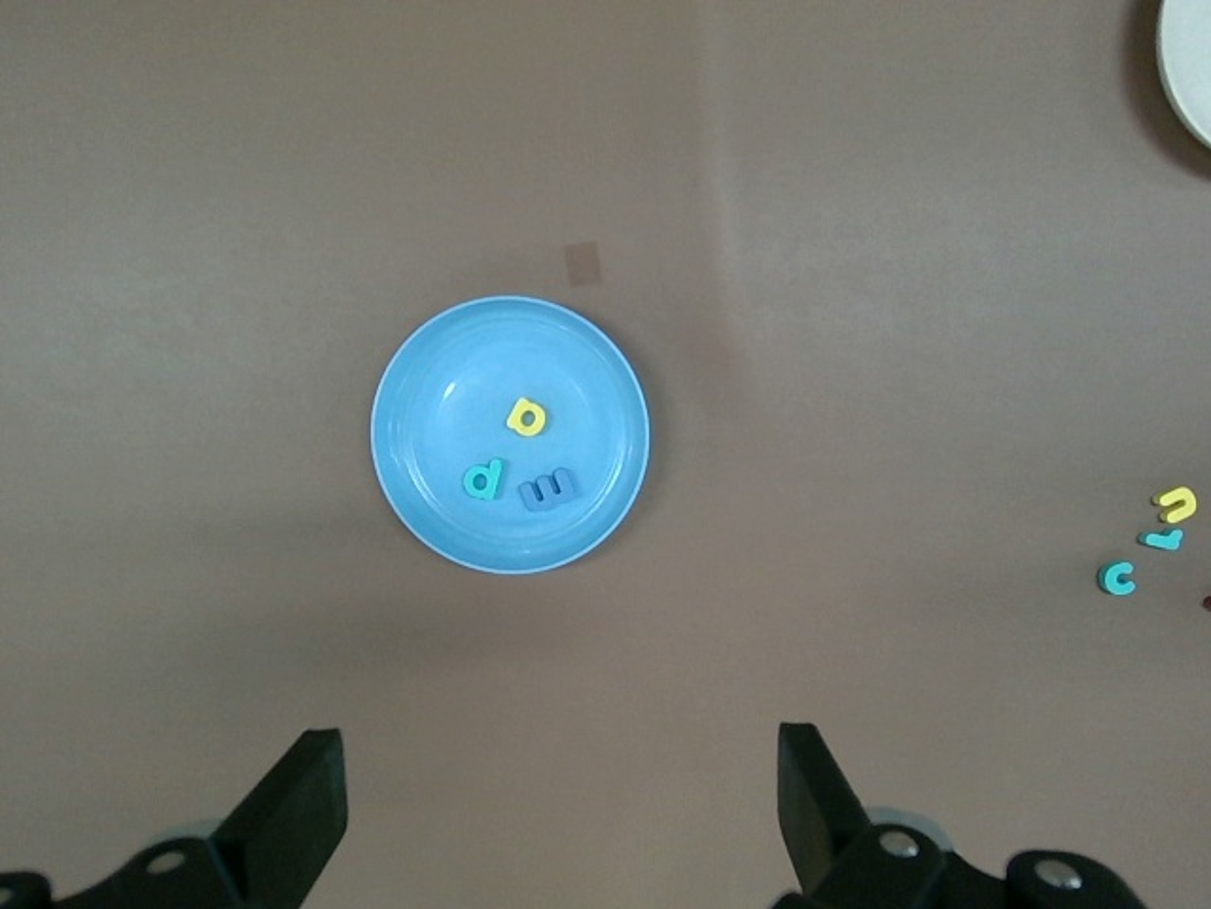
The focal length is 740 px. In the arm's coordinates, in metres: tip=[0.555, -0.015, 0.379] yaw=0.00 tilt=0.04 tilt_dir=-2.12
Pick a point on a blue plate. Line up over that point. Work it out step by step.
Blue plate: pixel (511, 434)
Spot straight below the gripper: (608, 485)
Error right in the image ≈ -0.070 m
Error up in the image ≈ 0.038 m
Image right, in the arm's axes = (cos(yaw), sin(yaw)) = (cos(0.00), sin(0.00)) = (1.000, 0.000)
Image up, in the arm's axes = (-sin(yaw), cos(yaw)) = (0.000, 1.000)
Move = error right * image right + error up * image up = -0.070 * (1.000, 0.000) + 0.038 * (0.000, 1.000) = (-0.070, 0.038) m
Goal = tip + move = (0.555, -0.015) + (-0.070, 0.038) = (0.485, 0.023) m
Length of the move = sqrt((-0.070)^2 + 0.038^2) = 0.080 m
Lined up already (within 0.02 m)? 0.080 >= 0.02, so no
